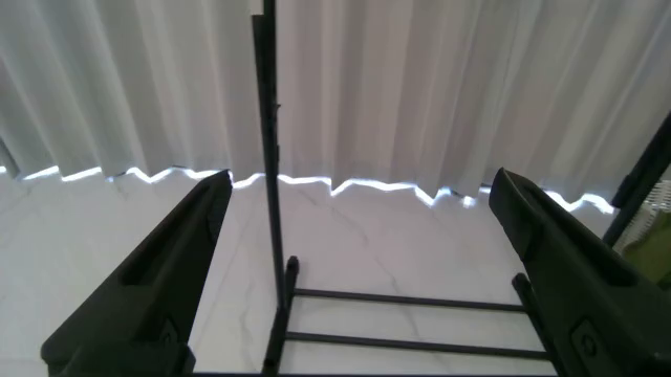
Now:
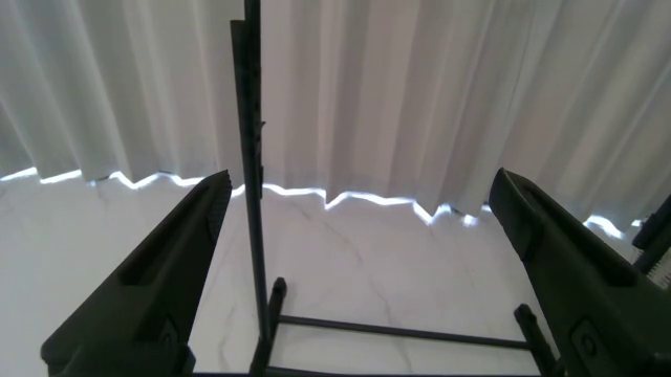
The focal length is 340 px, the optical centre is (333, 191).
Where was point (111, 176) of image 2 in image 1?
[128, 172]
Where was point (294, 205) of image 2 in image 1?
[301, 193]
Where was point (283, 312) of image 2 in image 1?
[297, 286]
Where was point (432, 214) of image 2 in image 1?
[433, 197]
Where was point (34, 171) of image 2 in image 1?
[55, 169]
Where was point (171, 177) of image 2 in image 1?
[184, 171]
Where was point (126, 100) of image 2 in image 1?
[141, 98]
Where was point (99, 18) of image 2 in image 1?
[115, 22]
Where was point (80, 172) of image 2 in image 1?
[99, 169]
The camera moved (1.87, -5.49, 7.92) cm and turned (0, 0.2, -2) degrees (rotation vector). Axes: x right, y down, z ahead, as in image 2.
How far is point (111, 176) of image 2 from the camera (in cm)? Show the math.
Match in image 1: (128, 172)
Lens distortion: small
Without the rotation = (128, 172) rotated by (0, -0.2, 2) degrees = (127, 165)
Parallax in x = 127 - 111 = 16 px
Pixels from centre = 127 - 333 = -206 px
Depth = (focal length × move right - pixels from centre × move ahead) / parallax = (340 × 1.87 - (-206) × 7.92) / 16 = (635.8 - (-1631.52)) / 16 = 2267.32 / 16 = 141.7 cm
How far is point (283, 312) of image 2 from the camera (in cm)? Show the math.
Match in image 1: (297, 286)
Lens distortion: small
Without the rotation = (297, 286) rotated by (0, -0.2, 2) degrees = (293, 285)
Parallax in y = 285 - 312 = -27 px
Pixels from centre = 285 - 191 = 94 px
Depth = (focal length × move down - pixels from centre × move ahead) / parallax = (340 × (-5.49) - 94 × 7.92) / (-27) = (-1866.6 - 744.48) / (-27) = -2611.08 / (-27) = 96.7 cm
